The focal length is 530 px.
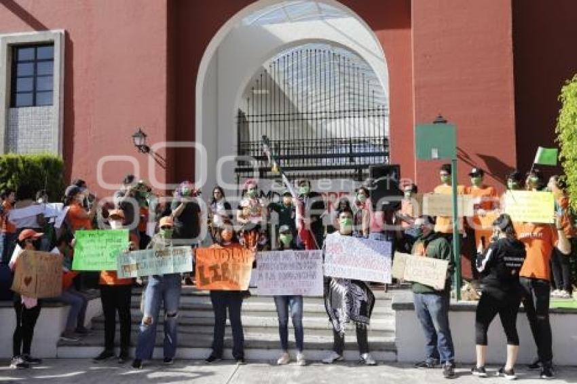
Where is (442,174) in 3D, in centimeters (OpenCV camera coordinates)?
(239, -28, 820)

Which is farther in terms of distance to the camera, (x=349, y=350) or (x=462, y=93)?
(x=462, y=93)

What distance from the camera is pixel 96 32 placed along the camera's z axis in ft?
38.4

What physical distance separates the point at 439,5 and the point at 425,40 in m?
0.72

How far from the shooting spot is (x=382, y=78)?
12.6m

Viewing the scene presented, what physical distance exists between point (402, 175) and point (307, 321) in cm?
470

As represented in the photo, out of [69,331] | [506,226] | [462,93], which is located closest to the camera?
[506,226]

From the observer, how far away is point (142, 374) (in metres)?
6.27

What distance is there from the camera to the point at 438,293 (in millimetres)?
6145

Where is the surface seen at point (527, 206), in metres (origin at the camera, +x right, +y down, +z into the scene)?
(2.87, 0.18, 6.35)

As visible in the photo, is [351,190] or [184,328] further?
[351,190]

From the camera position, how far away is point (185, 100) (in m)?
11.8

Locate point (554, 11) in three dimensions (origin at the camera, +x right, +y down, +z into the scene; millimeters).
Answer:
(5253, -3566, 10438)

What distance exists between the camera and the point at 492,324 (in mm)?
6590

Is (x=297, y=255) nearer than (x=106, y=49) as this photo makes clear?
Yes

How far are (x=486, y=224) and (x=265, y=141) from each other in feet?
16.4

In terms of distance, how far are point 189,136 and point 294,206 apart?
4107 mm

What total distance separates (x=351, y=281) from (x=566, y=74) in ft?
22.5

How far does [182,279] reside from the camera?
9.25 m

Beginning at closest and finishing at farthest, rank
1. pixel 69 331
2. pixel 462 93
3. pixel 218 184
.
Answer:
pixel 69 331 → pixel 462 93 → pixel 218 184

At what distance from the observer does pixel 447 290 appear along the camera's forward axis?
20.3 feet

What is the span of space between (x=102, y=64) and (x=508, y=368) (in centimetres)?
987

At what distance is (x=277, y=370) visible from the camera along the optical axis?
6.34 meters
